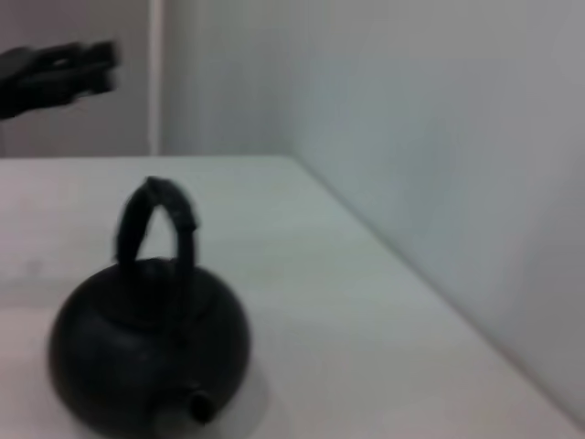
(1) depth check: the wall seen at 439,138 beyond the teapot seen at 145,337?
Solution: yes
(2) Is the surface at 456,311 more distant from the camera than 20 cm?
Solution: yes
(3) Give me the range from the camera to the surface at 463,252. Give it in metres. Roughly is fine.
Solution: approx. 0.52 m
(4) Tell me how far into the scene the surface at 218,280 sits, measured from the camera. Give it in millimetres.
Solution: approx. 354 mm
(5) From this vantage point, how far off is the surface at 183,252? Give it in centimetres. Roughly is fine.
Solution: approx. 30 cm
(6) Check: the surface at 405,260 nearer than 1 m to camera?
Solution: yes
